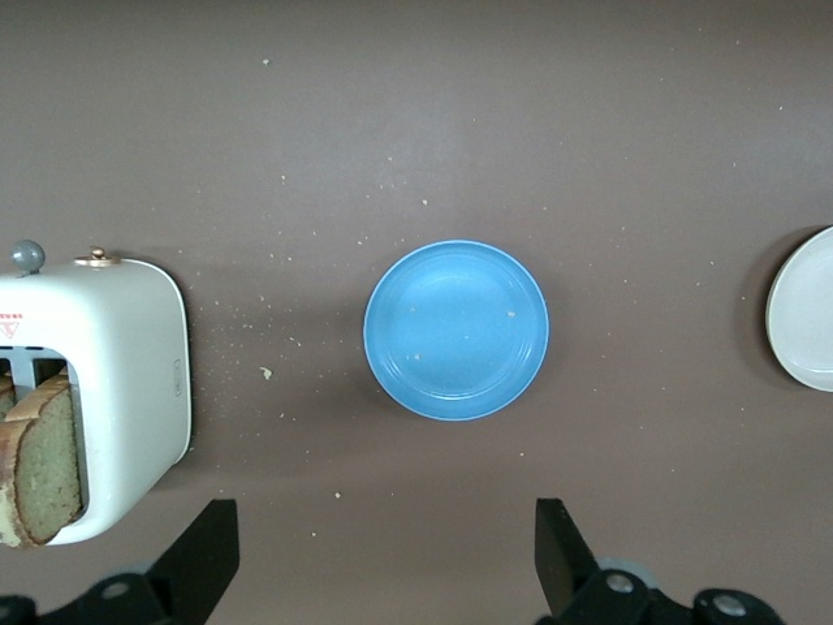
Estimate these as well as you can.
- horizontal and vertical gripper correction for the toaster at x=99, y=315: left 0.241 m and up 0.044 m
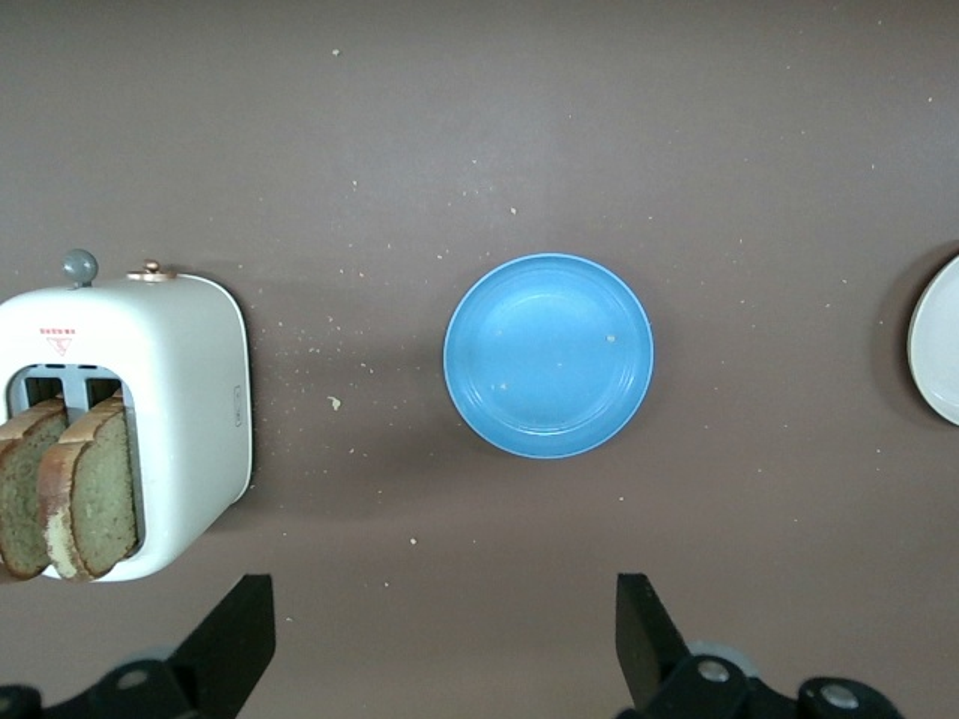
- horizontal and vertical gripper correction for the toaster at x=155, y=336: left 0.224 m and up 0.061 m
